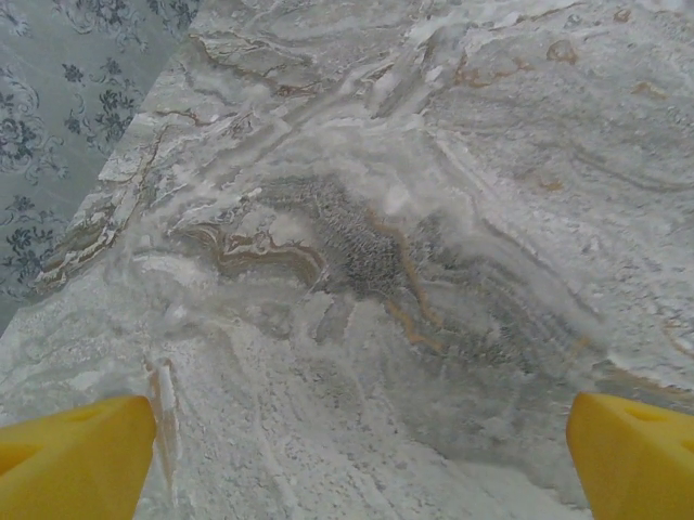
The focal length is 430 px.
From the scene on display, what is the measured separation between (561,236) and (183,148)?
0.202 meters

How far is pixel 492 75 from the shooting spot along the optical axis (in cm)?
20.9

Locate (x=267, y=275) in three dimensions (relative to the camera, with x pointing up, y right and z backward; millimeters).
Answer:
(-7, -39, -197)

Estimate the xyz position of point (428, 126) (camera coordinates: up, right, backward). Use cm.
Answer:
(6.5, 3.7, -20.7)

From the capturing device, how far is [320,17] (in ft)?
0.847

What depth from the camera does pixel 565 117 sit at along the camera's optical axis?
0.625 feet

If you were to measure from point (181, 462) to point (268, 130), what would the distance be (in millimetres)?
167

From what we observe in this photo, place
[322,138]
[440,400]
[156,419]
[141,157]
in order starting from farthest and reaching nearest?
[141,157], [322,138], [156,419], [440,400]

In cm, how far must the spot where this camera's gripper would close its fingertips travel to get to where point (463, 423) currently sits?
7.6

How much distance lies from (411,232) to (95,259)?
0.555 ft

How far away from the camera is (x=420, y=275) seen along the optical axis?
0.179 metres

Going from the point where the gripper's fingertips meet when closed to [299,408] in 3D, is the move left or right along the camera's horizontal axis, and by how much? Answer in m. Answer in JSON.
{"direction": "left", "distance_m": 0.022}

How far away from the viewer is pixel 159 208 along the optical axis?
0.754 feet

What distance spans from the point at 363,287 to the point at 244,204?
79 mm

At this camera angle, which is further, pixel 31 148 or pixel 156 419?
pixel 31 148

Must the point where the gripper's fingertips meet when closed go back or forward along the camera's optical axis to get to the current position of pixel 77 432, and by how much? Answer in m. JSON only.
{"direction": "back", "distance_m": 0.021}

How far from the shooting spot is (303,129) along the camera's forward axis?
0.226m

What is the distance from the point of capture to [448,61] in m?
0.220

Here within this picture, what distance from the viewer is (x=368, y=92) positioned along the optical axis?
22.5 centimetres

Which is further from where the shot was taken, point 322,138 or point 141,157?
point 141,157

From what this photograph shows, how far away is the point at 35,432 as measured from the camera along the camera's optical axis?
0.239 feet

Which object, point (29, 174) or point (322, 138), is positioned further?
point (29, 174)

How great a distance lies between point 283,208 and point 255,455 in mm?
111

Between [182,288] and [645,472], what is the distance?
190 millimetres

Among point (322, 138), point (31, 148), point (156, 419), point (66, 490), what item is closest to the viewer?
point (66, 490)

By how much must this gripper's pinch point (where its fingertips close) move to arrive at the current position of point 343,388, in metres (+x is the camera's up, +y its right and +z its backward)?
(-0.016, -0.005, -0.076)

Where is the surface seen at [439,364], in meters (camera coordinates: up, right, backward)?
(-0.040, 0.033, -0.163)
